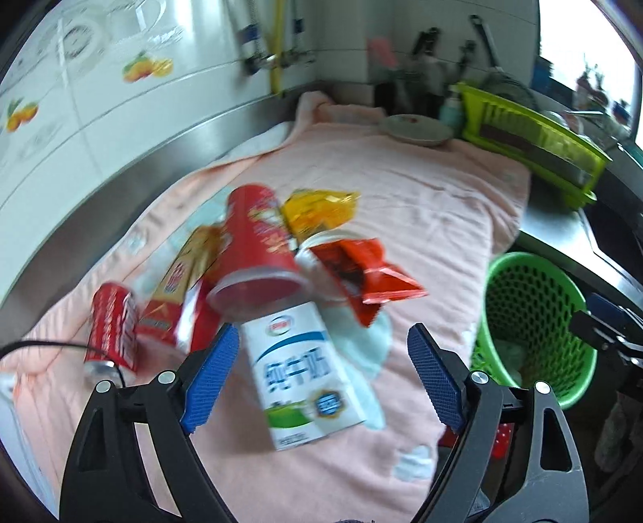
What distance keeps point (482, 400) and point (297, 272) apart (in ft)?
0.529

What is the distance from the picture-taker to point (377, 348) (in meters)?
0.213

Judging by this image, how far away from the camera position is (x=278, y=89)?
49.9 centimetres

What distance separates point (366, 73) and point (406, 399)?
72.9 cm

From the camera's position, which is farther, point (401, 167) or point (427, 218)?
point (401, 167)

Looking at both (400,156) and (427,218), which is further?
(400,156)

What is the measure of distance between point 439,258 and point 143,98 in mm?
522

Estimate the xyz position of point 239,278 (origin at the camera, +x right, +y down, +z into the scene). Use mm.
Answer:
(-61, 14, 172)

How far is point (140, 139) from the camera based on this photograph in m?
0.303

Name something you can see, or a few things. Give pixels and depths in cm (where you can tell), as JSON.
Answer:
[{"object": "yellow wrapper", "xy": [318, 209], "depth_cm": 28.4}, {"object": "lime dish rack", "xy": [531, 137]}, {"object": "plate", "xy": [416, 127], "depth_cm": 55.0}, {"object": "white milk carton", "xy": [299, 370], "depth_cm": 16.5}, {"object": "orange-red wrapper", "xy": [362, 274], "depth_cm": 19.5}, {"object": "red cup", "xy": [257, 250], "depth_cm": 18.8}]

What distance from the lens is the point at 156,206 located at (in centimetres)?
34.7

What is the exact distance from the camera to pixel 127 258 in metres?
0.288

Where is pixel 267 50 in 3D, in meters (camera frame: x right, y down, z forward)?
(-0.131, -0.488, 0.413)

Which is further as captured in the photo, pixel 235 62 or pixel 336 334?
pixel 235 62

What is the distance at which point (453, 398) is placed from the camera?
0.062m

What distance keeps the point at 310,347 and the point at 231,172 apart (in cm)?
37.8

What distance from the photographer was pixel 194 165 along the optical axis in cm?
40.3

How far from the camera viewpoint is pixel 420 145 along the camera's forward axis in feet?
1.563
